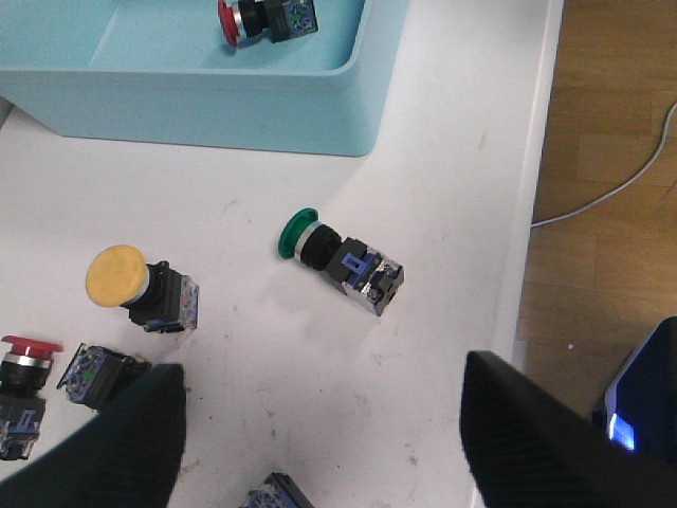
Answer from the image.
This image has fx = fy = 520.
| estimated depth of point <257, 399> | 32.5 centimetres |
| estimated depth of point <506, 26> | 38.9 centimetres |
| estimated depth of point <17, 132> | 46.9 centimetres |
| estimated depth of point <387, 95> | 39.3 centimetres |
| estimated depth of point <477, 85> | 37.7 centimetres |
